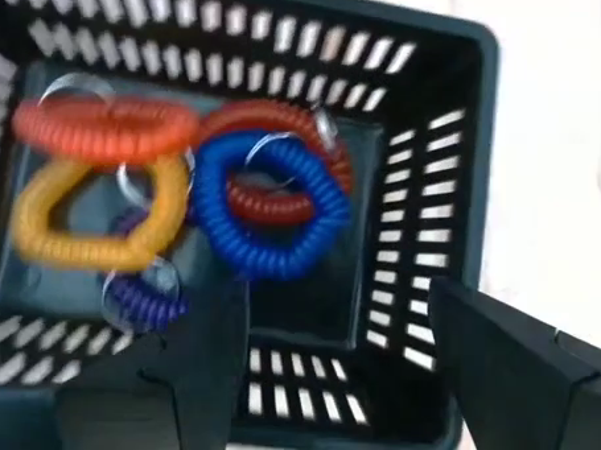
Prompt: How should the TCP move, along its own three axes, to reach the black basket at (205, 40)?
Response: left: 1.5 in, then up: 2.4 in, then forward: 1.9 in

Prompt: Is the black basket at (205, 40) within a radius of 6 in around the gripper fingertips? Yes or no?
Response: yes

